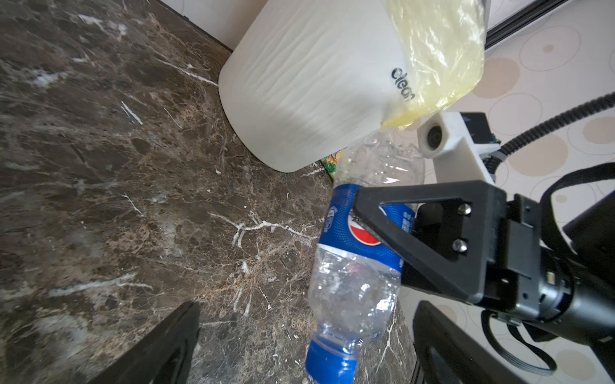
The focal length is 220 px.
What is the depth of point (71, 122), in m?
0.184
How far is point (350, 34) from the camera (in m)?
0.217
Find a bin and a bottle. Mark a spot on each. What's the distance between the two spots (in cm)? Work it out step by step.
Bin: at (299, 99), depth ≈ 27.1 cm
Bottle: at (352, 292), depth ≈ 13.0 cm
Offset in the image plane ≈ 16.9 cm
Depth offset = 27.1 - 13.0 = 14.1 cm
Total distance = sqrt(offset in the image plane^2 + depth offset^2) = sqrt(16.9^2 + 14.1^2) = 22.0 cm
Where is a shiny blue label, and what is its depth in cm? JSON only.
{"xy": [343, 226], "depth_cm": 13.8}
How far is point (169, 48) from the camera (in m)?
0.293
